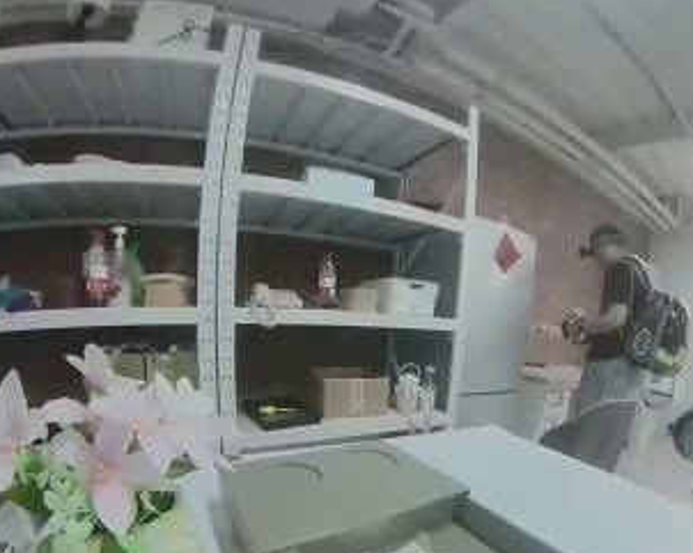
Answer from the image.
Q: How much distance separates the camera from the open box seen at (333, 503) in centimeters?
A: 28cm.
Q: depth from camera for the spot at pixel (203, 306)
I need it in centimeters.
A: 104cm.
Q: depth from camera for the spot at pixel (427, 106)
I need it in centimeters.
A: 229cm.
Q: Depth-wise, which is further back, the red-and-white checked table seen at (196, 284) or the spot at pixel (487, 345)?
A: No red-and-white checked table in this image.
